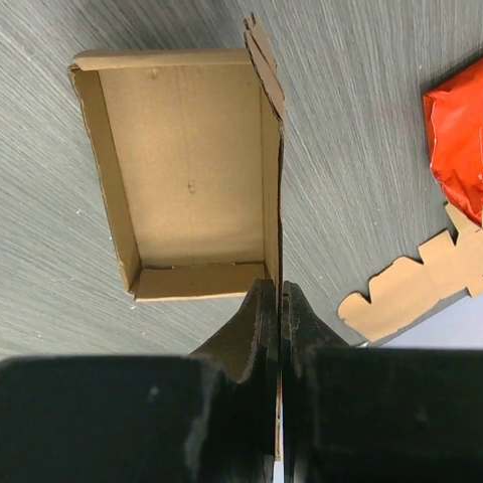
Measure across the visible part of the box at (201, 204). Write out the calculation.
Actual size ≈ 13.2 cm
Opposite edges: (169, 51), (220, 295)
Apparent size = √((220 − 169)² + (295 − 51)²) = 249 px
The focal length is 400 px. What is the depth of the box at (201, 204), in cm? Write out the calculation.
Distance from the camera = focal length × actual size / apparent size = 400 × 13.2 / 249 = 21.2 cm
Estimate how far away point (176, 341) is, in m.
0.436
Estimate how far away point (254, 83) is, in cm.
18.8
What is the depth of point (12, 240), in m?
0.256
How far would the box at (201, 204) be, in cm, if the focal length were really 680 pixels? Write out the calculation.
Distance from the camera = focal length × actual size / apparent size = 680 × 13.2 / 249 = 36.0 cm
